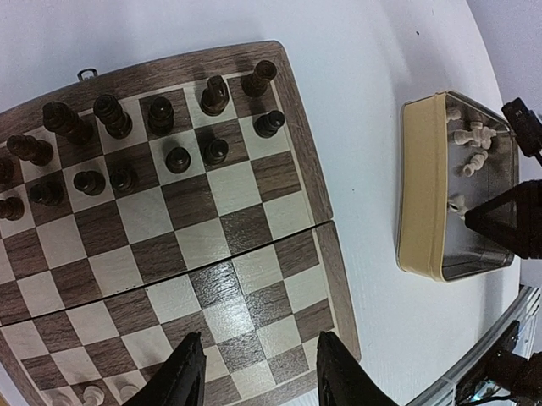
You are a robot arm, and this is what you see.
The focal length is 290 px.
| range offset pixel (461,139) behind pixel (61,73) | 11.3 cm |
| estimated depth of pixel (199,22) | 20.3 cm |
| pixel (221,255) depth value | 18.7 cm |
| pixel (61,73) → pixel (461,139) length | 40.6 cm |
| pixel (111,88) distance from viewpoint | 16.4 cm |
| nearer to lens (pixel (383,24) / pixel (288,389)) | pixel (288,389) |
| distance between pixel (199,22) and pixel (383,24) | 20.1 cm |
